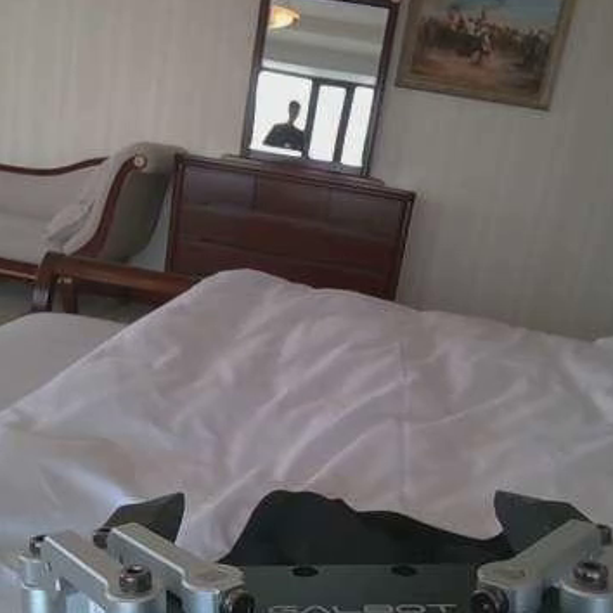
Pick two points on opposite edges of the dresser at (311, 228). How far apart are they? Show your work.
Physical size ~ 111.8 cm
Opposite edges: (172, 212), (406, 239)
Size in pixels = sqrt((406 - 172)**2 + (239 - 212)**2) = 236 px
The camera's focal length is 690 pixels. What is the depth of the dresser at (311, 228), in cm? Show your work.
Depth = focal length * physical size / size in pixels = 690 * 111.8 / 236 = 326.9 cm
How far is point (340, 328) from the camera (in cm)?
139.5
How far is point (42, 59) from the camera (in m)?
3.57
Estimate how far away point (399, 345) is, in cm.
133.2
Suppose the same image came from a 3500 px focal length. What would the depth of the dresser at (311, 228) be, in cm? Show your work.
Depth = focal length * physical size / size in pixels = 3500 * 111.8 / 236 = 1658.1 cm
